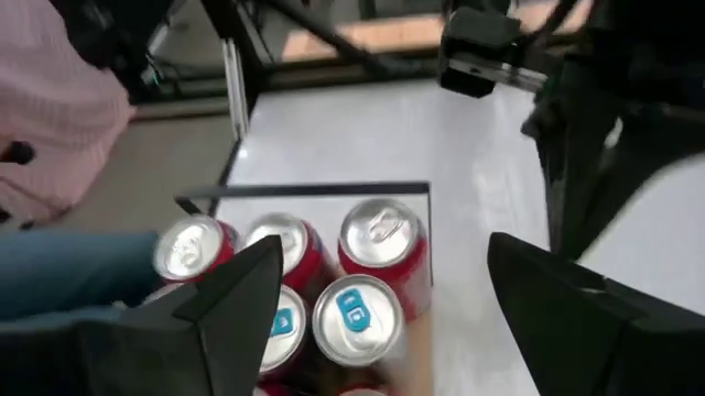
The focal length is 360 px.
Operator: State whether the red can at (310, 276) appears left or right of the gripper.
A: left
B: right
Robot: A
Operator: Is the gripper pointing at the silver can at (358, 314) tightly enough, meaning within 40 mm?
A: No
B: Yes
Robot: A
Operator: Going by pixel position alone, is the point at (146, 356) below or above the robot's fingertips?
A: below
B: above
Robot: A
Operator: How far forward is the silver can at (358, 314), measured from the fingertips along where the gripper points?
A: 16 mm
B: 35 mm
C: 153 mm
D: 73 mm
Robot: D
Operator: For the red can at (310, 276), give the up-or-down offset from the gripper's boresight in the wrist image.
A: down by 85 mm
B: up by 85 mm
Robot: A
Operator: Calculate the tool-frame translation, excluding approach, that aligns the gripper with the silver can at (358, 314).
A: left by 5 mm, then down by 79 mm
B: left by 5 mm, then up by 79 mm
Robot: A
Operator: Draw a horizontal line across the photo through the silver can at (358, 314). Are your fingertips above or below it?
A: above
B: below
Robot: A
